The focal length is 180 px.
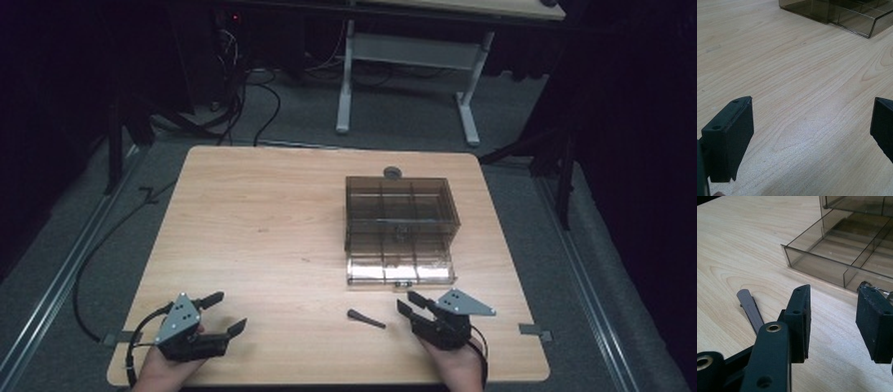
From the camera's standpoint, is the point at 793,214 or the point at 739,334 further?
the point at 793,214

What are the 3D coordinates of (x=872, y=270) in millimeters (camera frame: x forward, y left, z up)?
(178, -83, 25)

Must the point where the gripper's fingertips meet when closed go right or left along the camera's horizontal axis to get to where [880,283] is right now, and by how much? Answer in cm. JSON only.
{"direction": "right", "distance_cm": 4.3}

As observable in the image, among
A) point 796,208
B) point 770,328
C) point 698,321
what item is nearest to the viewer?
point 770,328

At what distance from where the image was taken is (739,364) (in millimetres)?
68

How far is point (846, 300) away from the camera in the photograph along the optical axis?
159 millimetres

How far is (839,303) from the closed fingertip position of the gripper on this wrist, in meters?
0.052

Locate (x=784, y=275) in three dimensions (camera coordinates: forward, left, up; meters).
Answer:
(0.208, 0.011, 0.021)

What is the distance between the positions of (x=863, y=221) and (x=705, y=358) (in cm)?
27.2

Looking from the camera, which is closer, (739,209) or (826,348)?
(826,348)

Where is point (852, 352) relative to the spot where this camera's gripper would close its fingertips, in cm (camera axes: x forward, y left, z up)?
(1.4, -1.7, -3.6)

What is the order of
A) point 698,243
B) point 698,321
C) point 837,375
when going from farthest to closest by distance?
point 698,243, point 698,321, point 837,375

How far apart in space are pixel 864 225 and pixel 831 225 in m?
0.051

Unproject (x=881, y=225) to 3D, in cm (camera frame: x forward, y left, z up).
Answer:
(23.9, -12.4, 9.9)

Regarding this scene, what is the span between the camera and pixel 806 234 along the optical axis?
8.25 inches

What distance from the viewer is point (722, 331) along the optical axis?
170 millimetres

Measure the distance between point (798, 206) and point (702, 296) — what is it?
255 millimetres

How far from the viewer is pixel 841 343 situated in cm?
13.1

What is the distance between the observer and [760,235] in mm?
298

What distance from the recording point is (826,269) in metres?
0.170

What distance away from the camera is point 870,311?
0.076 meters

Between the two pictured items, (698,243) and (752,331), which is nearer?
(752,331)

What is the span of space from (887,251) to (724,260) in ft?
0.709

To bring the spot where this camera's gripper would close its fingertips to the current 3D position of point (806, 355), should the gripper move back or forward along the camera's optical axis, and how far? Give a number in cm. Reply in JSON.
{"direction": "back", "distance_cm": 3.4}

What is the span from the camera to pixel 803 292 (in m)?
0.089

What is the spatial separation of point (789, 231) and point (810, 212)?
76 millimetres

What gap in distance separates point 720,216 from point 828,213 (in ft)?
0.906
